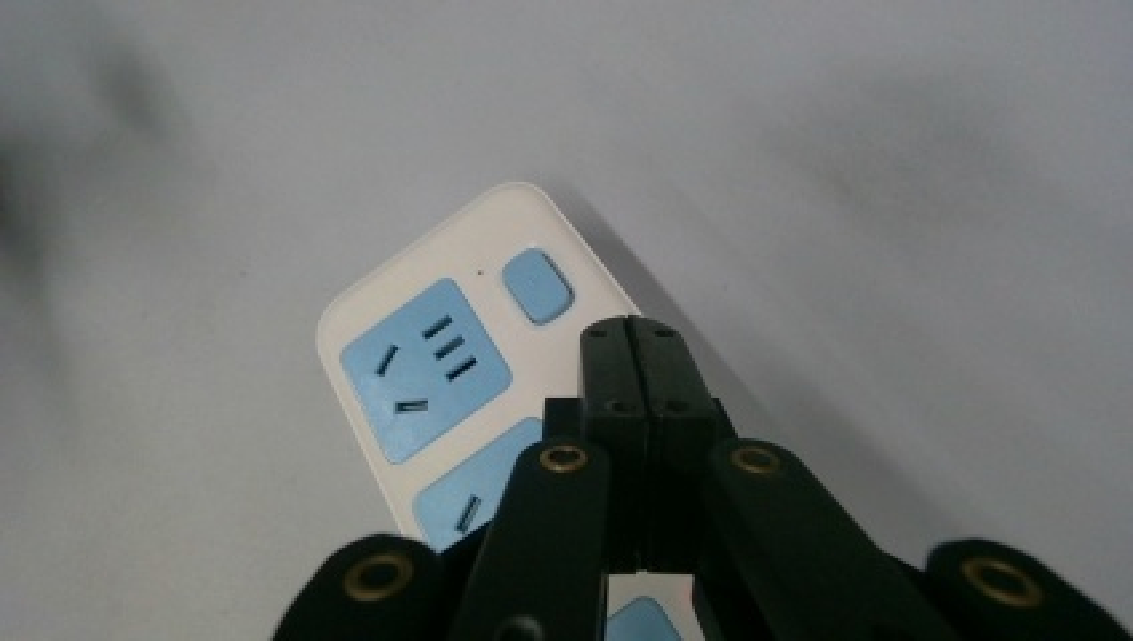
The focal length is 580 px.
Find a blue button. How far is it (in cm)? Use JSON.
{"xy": [538, 284], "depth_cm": 13.6}
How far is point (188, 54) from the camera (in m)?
0.251
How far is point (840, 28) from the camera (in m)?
0.176
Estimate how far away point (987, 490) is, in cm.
12.7
